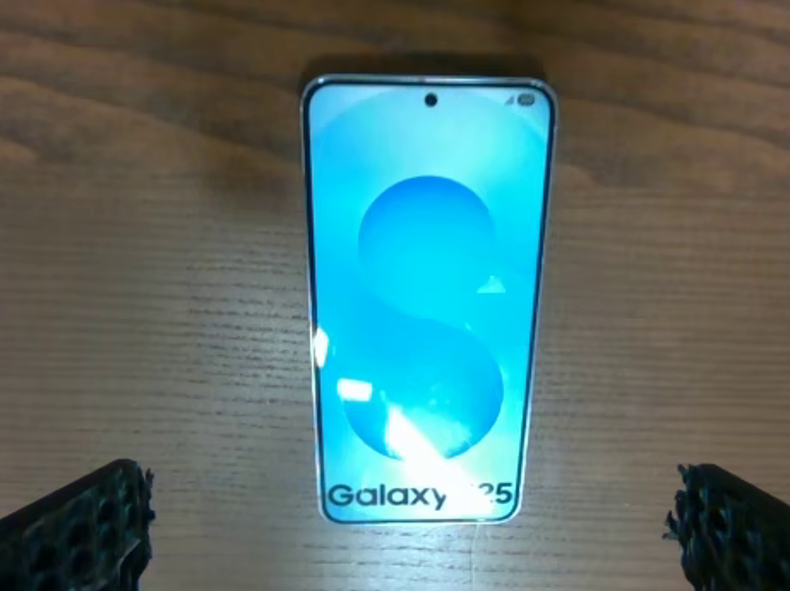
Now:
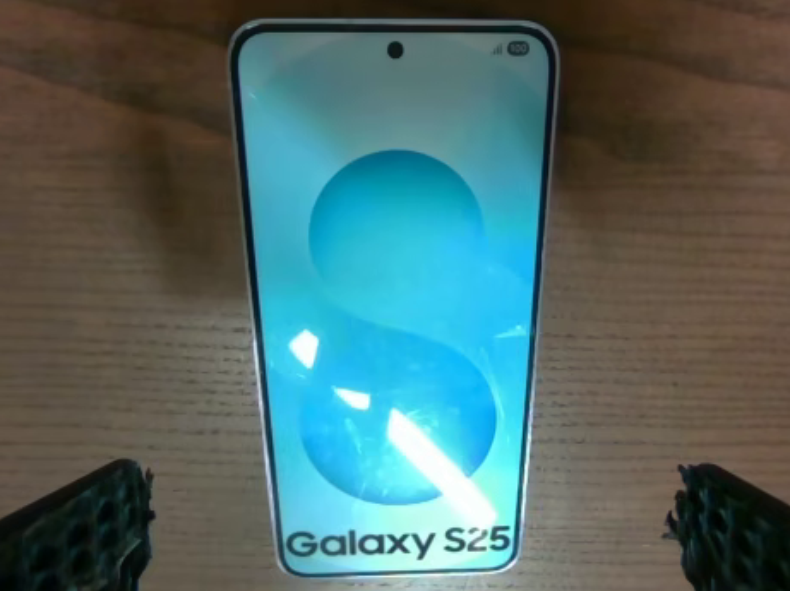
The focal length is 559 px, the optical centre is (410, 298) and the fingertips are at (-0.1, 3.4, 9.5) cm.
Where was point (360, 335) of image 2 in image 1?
[396, 323]
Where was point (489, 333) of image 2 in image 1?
[498, 323]
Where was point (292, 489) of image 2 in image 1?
[335, 448]
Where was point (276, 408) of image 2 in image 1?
[326, 380]
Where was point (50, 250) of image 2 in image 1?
[148, 251]
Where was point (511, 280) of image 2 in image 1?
[517, 281]
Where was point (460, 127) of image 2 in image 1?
[479, 160]
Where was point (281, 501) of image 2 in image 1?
[326, 457]
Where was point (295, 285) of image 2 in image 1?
[346, 280]
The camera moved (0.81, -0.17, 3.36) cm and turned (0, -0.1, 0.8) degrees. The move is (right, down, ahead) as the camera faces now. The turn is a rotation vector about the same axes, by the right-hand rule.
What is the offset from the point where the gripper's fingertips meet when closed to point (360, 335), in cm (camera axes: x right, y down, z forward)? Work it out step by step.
Match in image 1: (396, 323)
Lens distortion: small
With the camera's turn undone = (396, 323) rotated by (0, 0.1, -0.8) degrees = (397, 323)
Shift in x = 397 - 360 = 37 px
Pixels from centre = 397 - 410 = -13 px
Depth = (focal length * move right - pixels from centre * move ahead) / shift = (559 * 0.81 - (-13) * 3.36) / 37 = (452.79 - (-43.68)) / 37 = 496.47 / 37 = 13.4 cm
Right of the camera = (x - centre x) * depth / focal length = (360 - 410) * 13.4 / 559 = -1.2 cm
Down from the camera = (y - centre y) * depth / focal length = (335 - 298) * 13.4 / 559 = 0.9 cm
Offset = (right, down, depth) - fingertips = (-1.2, 0.9, 13.4) - (-0.1, 3.4, 9.5) = (-1.1, -2.5, 3.9) cm
Between the fingers? no
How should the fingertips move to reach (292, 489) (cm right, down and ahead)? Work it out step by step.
Match in image 1: (335, 448)
Lens distortion: small
With the camera's turn undone = (335, 448) rotated by (0, 0.1, -0.8) degrees = (338, 449)
Shift in x = 338 - 292 = 46 px
Pixels from centre = 338 - 410 = -72 px
Depth = (focal length * move right - pixels from centre * move ahead) / shift = (559 * 0.81 - (-72) * 3.36) / 46 = (452.79 - (-241.92)) / 46 = 694.71 / 46 = 15.1 cm
Right of the camera = (x - centre x) * depth / focal length = (292 - 410) * 15.1 / 559 = -3.2 cm
Down from the camera = (y - centre y) * depth / focal length = (489 - 298) * 15.1 / 559 = 5.2 cm
Offset = (right, down, depth) - fingertips = (-3.2, 5.2, 15.1) - (-0.1, 3.4, 9.5) = (-3.1, 1.8, 5.6) cm
Between the fingers? no
